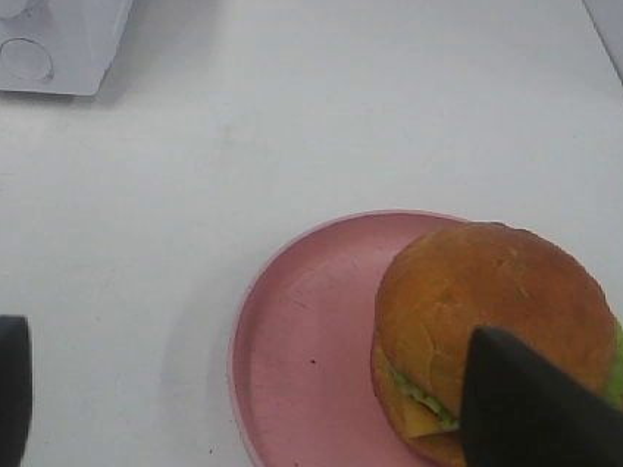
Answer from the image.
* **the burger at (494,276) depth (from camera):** 32 cm.
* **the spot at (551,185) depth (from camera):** 51 cm.
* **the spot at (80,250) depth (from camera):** 44 cm.
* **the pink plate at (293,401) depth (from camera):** 38 cm.
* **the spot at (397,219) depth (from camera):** 44 cm.
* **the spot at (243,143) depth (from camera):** 51 cm.
